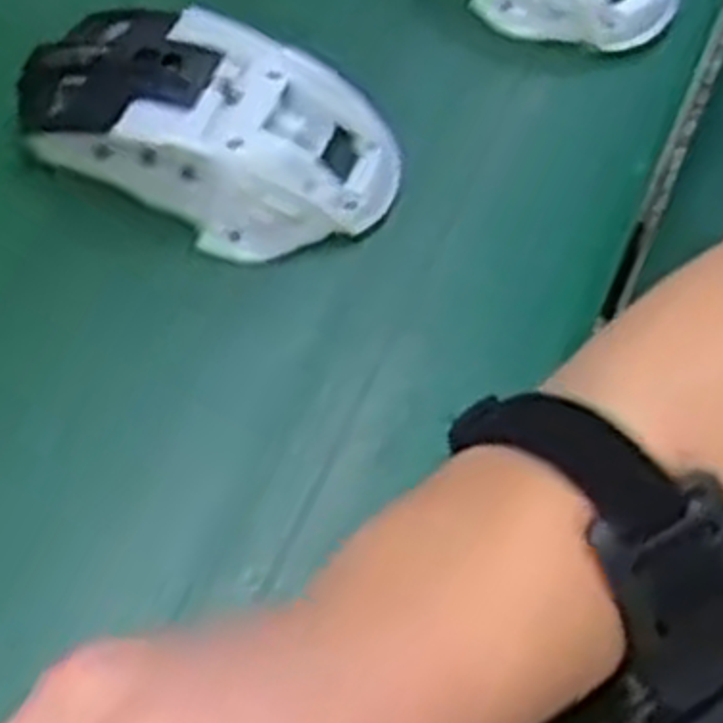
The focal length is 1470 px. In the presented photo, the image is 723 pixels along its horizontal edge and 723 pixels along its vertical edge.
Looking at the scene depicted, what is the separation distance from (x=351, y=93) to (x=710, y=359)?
15.3cm

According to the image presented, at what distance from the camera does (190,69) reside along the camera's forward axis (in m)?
0.423

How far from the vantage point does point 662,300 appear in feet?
1.227

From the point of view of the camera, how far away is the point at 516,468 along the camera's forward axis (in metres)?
0.340

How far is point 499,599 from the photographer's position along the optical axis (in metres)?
0.322

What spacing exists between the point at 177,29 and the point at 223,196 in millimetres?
54

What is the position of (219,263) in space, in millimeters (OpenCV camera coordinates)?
(-42, -29, 435)

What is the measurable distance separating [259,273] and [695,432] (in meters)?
0.148

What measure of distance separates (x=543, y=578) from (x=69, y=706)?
0.105 metres

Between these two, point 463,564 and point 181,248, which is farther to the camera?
point 181,248

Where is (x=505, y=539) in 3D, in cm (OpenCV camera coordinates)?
(3.2, 3.9, 32.9)

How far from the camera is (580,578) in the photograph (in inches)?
12.72

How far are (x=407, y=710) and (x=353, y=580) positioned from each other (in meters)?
0.035

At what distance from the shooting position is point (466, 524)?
335 millimetres

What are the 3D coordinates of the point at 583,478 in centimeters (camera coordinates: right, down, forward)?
(5.0, 2.6, 33.4)

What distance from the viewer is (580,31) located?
1.556 ft

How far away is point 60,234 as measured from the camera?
1.415ft

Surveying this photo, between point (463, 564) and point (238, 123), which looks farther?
point (238, 123)

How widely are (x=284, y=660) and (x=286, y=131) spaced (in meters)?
0.176

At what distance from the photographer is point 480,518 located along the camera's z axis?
334 millimetres

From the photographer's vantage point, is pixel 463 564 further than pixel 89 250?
No
